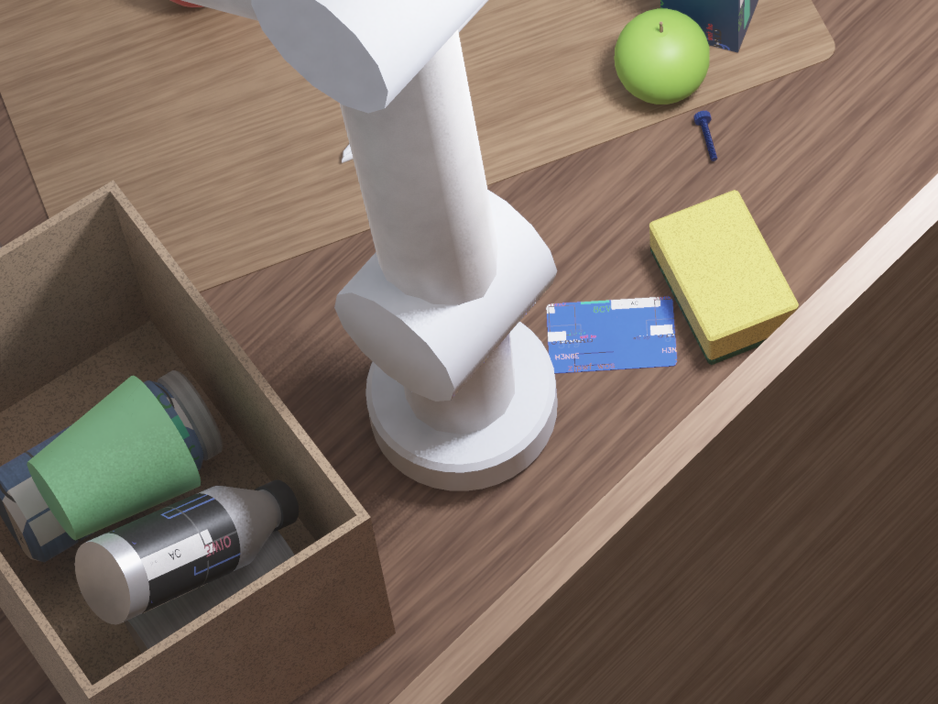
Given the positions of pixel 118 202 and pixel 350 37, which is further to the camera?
pixel 118 202

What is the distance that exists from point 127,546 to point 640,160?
512 mm

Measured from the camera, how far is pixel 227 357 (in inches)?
80.03

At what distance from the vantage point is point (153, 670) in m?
1.92

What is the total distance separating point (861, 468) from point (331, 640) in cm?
35.1

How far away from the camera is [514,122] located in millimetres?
2276

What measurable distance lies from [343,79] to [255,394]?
0.33m

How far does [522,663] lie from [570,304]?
0.48 metres

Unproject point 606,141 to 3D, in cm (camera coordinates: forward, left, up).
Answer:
(226.4, -9.7, 14.8)

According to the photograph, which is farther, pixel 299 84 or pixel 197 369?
pixel 299 84

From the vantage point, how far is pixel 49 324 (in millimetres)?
2143

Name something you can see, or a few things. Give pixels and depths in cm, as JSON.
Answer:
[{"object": "card", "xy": [611, 335], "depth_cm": 218.7}, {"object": "bolt", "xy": [703, 122], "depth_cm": 225.7}]

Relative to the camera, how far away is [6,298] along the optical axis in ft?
6.86

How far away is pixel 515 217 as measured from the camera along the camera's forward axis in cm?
200.1

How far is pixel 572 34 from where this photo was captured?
90.91 inches

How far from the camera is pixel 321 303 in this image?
221.6 cm

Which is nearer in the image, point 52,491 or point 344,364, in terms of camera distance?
point 52,491

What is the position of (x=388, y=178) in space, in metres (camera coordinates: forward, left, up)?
(1.861, 0.046, 0.100)
